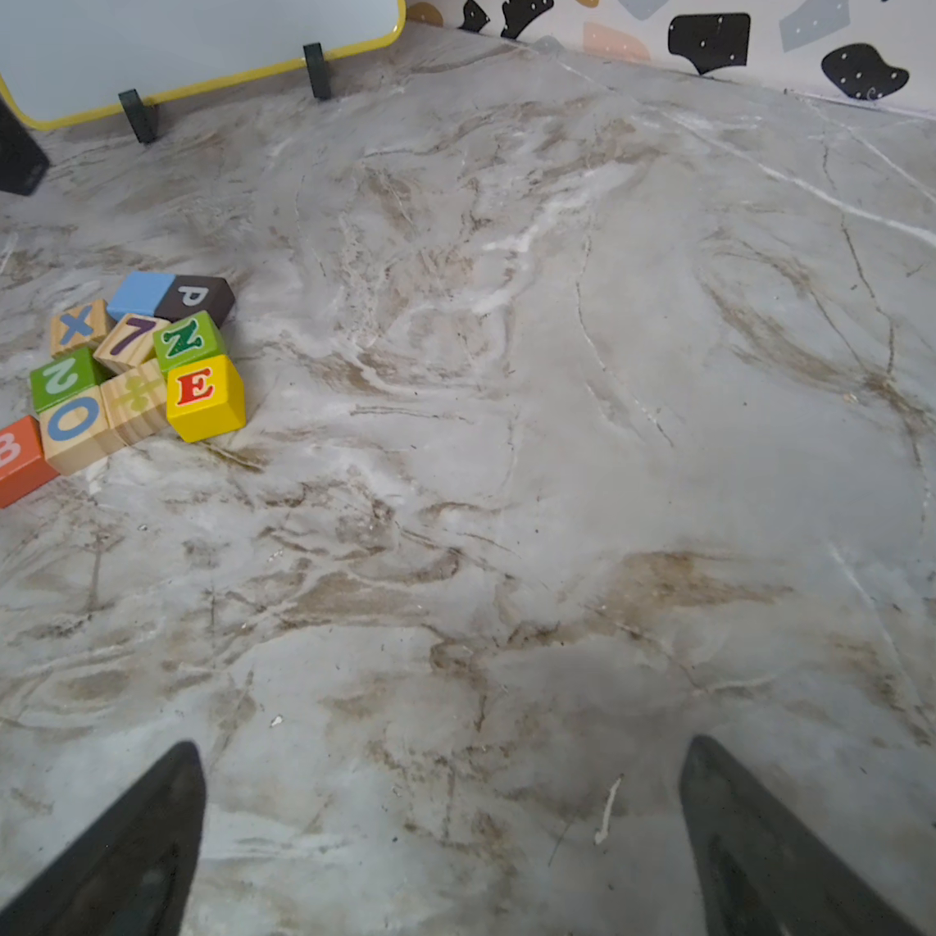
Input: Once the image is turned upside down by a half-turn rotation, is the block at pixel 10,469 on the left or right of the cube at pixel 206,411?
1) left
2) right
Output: 2) right
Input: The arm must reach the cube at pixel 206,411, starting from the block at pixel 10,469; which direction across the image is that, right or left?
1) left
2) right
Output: 2) right
